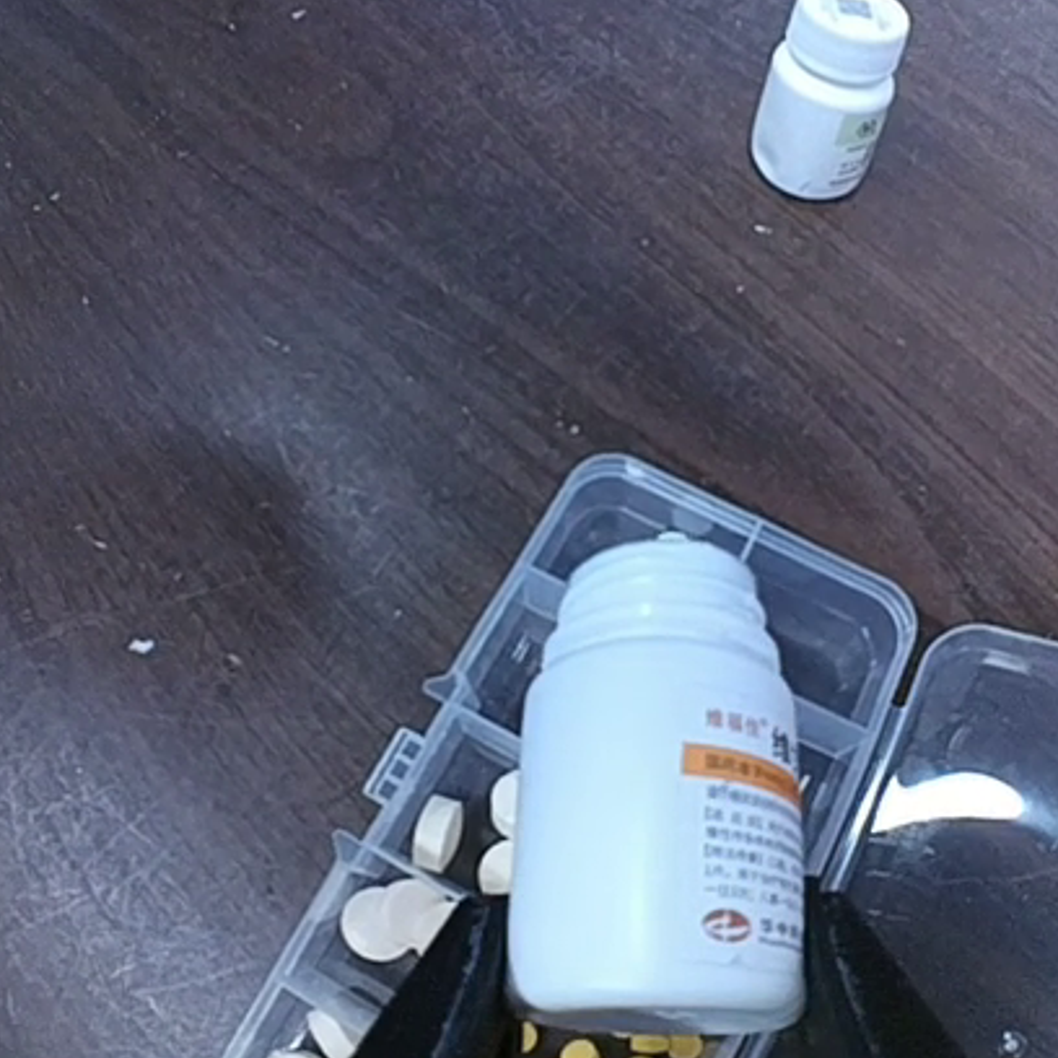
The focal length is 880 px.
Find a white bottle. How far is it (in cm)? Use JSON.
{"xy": [659, 864], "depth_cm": 7.6}
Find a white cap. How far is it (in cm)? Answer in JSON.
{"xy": [849, 27], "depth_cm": 16.8}
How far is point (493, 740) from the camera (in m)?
0.131
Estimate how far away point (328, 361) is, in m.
0.175
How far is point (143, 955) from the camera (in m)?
0.116
